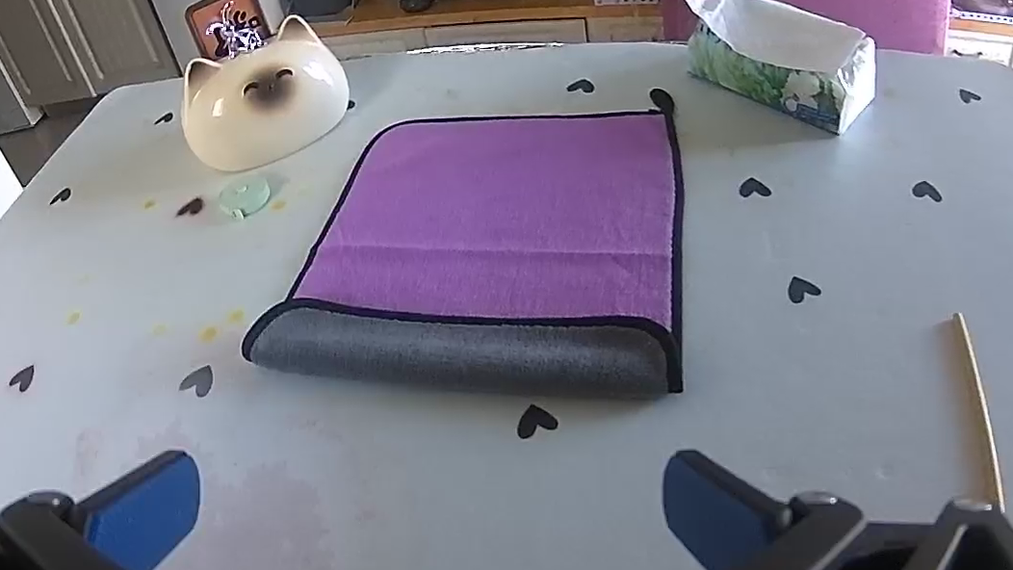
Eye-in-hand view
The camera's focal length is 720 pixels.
Ranking the grey underside and the tissue box by distance from the camera, which comes out farther?
Answer: the tissue box
How long is the white cat-shaped ceramic bowl please?
Answer: 6.9 inches
